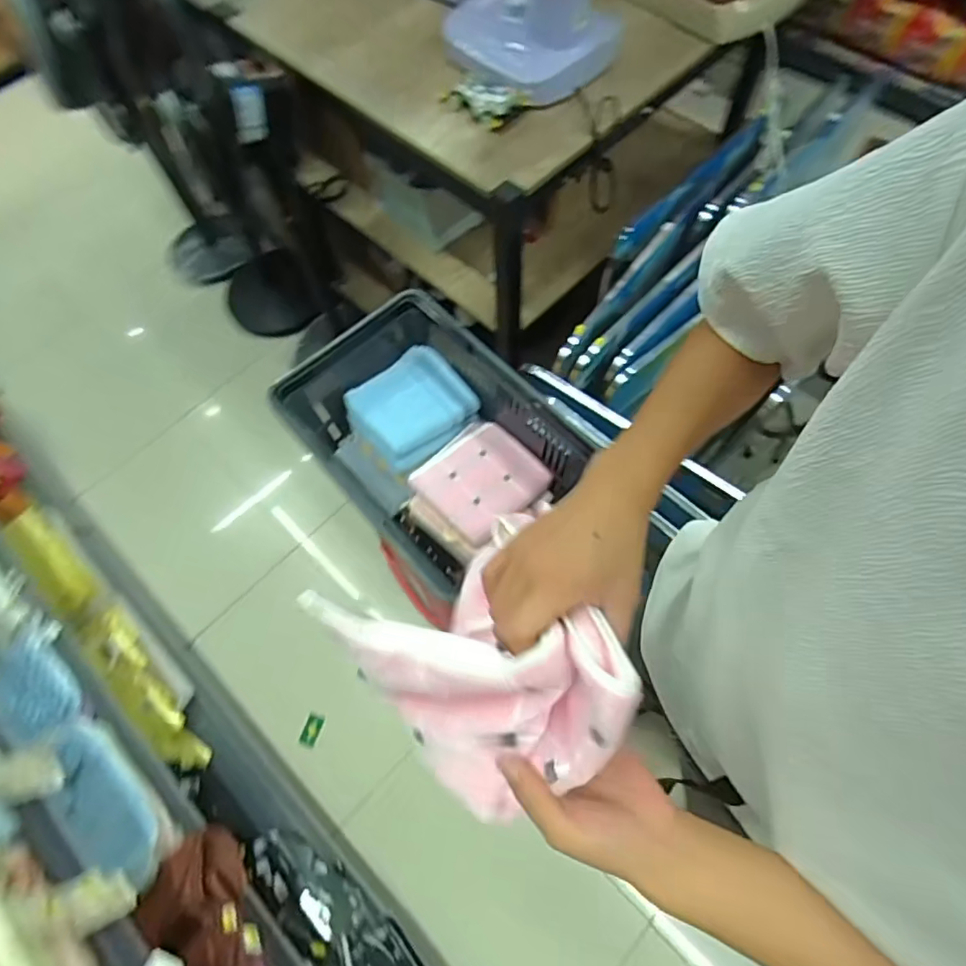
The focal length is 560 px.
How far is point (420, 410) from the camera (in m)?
1.00
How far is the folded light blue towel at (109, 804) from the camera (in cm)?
91.7
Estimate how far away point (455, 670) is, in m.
0.32
